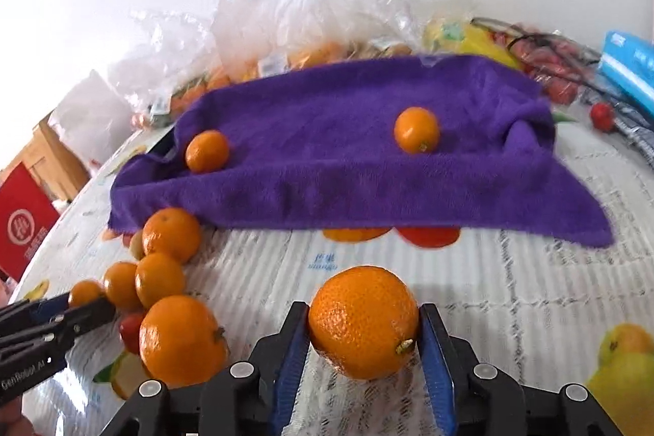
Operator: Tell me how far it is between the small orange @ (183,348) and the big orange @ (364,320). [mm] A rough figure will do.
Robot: 77 mm
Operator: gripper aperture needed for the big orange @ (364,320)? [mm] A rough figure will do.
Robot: 39 mm
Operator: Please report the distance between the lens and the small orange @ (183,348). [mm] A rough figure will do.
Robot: 107 mm
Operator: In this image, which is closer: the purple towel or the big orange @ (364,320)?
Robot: the big orange
